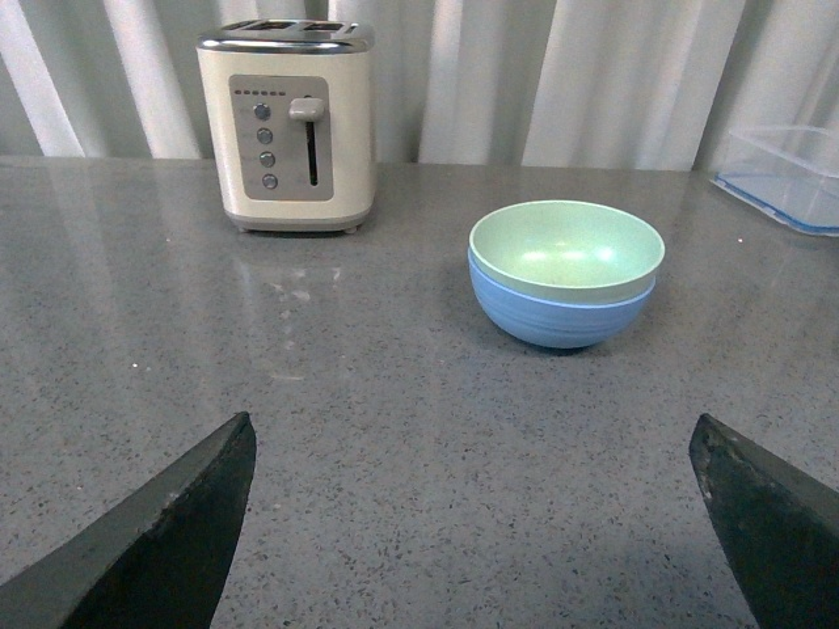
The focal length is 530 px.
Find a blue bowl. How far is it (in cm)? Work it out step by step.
Position in the image: (540, 321)
Edge pixels: (476, 294), (633, 320)
Size in pixels = sqrt((633 - 476)**2 + (320 - 294)**2) = 159 px
Physical size ~ 10.9 cm
Depth = focal length * physical size / size in pixels = 530 * 10.9 / 159 = 36.3 cm
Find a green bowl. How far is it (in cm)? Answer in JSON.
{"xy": [572, 252], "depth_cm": 44.3}
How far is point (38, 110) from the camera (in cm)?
69.6
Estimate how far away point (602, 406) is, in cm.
32.9
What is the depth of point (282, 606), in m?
0.22
